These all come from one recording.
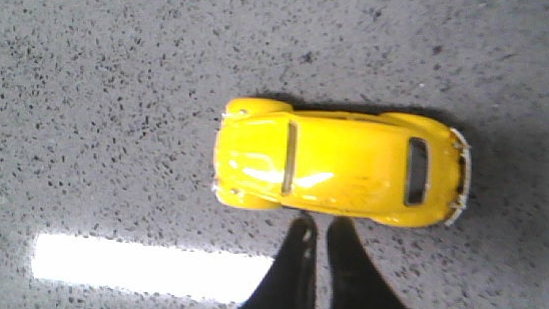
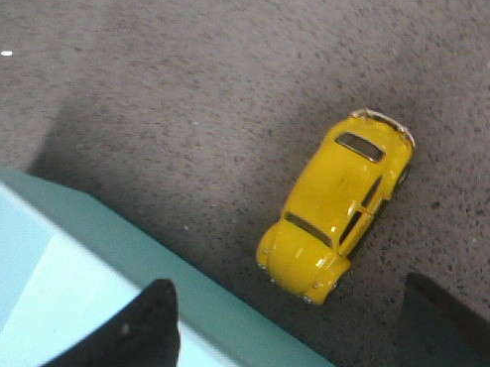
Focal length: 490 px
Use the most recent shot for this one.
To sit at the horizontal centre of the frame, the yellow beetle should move left.
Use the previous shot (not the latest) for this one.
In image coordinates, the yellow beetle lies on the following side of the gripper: right.
